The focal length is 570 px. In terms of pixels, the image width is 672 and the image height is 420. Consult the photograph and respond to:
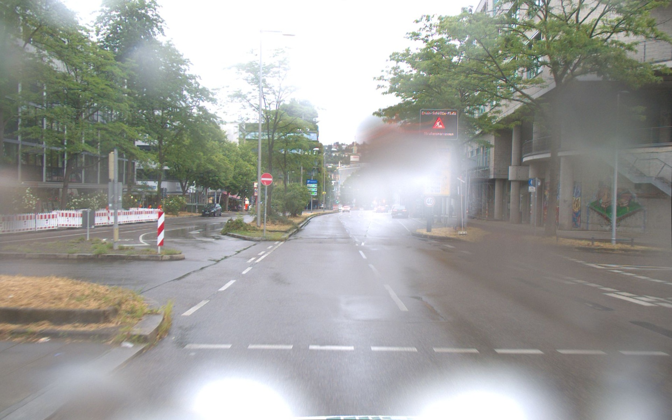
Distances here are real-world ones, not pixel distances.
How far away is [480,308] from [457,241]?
679 inches

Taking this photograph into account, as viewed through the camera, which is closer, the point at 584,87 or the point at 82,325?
the point at 82,325

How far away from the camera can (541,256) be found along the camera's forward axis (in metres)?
19.5

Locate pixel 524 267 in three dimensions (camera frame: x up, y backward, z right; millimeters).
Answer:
(-1638, -15949, 5174)

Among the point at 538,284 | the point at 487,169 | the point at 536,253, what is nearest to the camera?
the point at 538,284

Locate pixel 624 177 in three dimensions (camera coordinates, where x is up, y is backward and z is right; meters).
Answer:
(1.64, -33.28, 16.64)

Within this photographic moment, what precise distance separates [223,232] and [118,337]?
25.6 metres

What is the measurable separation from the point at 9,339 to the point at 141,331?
142 cm

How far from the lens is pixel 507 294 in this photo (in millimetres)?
10473

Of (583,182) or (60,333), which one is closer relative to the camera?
(60,333)

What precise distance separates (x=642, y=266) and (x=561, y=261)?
7.47 ft

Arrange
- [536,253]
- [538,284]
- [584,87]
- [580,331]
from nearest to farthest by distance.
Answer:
1. [580,331]
2. [538,284]
3. [536,253]
4. [584,87]

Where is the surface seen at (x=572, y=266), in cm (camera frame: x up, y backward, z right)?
(-165, -1641, 670)

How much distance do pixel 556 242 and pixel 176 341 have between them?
20099mm

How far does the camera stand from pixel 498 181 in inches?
2227

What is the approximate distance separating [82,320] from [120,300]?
713 millimetres

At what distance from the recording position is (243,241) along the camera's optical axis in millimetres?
25557

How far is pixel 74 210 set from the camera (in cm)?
4089

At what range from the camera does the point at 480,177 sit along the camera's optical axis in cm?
5780

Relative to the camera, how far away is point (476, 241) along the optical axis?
25977 millimetres

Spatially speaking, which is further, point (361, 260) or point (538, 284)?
point (361, 260)

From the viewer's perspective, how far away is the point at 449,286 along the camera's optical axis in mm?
11594

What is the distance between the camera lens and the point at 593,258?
724 inches
